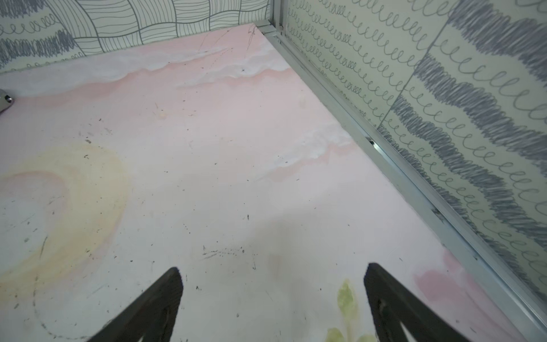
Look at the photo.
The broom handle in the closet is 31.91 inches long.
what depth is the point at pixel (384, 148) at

29.1 centimetres

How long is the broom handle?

31.91 inches

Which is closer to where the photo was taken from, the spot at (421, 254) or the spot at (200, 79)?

the spot at (421, 254)

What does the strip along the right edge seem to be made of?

It seems to be made of metal.

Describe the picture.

Two dark gripper fingers reach over a pale pink and white surface with a yellow ring and dark marks, bordered by panels with wavy and looping line patterns.

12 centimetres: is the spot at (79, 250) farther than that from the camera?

yes

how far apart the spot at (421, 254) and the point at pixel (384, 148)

15.1 centimetres

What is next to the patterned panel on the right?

A pale metal-looking strip runs along the bottom of that panel, next to the pink and white surface.

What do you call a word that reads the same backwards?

A palindrome

